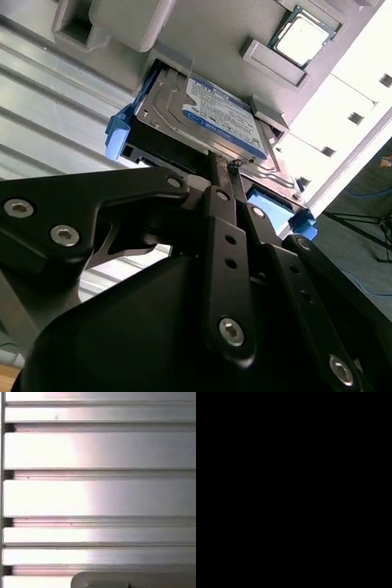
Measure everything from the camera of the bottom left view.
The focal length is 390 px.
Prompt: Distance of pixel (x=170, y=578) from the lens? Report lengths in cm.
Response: 30.6cm

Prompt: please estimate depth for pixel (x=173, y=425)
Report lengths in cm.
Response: 32.3cm

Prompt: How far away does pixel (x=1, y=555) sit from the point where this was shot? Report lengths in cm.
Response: 33.4cm

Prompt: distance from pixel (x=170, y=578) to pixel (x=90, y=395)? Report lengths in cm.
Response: 16.6cm

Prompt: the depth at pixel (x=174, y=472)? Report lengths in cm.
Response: 31.8cm

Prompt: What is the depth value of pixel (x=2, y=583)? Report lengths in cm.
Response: 33.0cm

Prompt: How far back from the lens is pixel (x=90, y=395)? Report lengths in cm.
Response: 33.7cm

